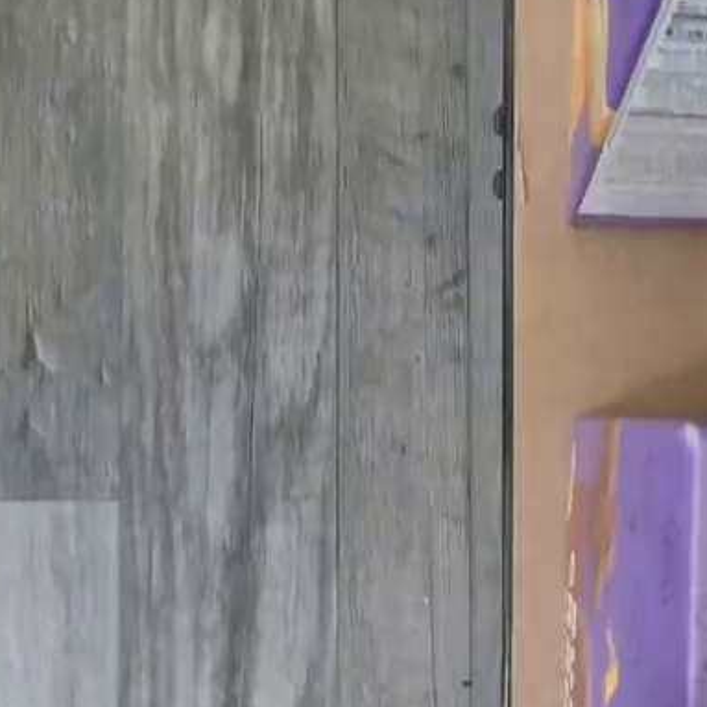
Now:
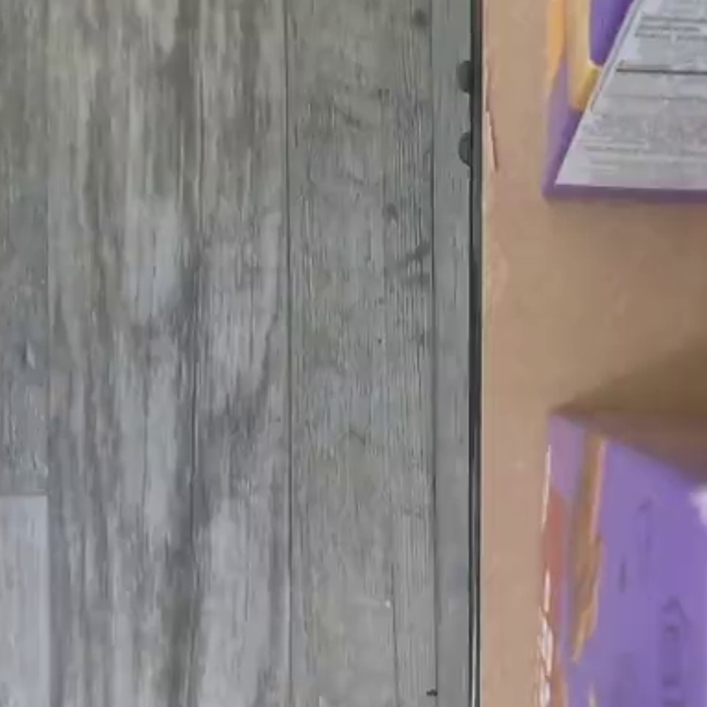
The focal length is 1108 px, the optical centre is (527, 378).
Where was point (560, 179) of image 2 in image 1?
[583, 210]
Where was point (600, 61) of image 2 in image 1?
[615, 107]
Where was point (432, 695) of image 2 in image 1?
[467, 684]
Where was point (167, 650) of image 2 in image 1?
[225, 642]
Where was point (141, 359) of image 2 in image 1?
[204, 376]
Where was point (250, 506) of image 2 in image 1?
[301, 511]
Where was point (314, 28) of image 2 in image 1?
[362, 79]
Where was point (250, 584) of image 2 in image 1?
[300, 582]
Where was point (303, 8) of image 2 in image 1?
[352, 61]
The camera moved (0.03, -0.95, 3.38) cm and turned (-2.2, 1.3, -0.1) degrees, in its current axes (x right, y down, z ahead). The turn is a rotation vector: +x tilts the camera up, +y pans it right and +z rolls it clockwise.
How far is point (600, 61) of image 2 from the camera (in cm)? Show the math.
Match in image 1: (615, 107)
Lens distortion: small
Without the rotation = (615, 107) rotated by (2.2, -1.3, 0.1) degrees = (591, 62)
Shift in x = 591 − 600 = -9 px, too small to triangulate
Estimated depth ≈ 16.7 cm
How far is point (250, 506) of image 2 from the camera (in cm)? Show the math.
Match in image 1: (301, 511)
Lens distortion: small
Without the rotation = (301, 511) rotated by (2.2, -1.3, 0.1) degrees = (275, 468)
Shift in y = 468 − 506 = -38 px
Pixels from centre = 468 − 378 = 90 px
Depth = (focal length × move down − pixels from centre × move ahead) / shift = (1108 × (-0.95) − 90 × 3.38) / (-38) = (-1052.6 − 304.2) / (-38) = -1356.8 / (-38) = 35.7 cm
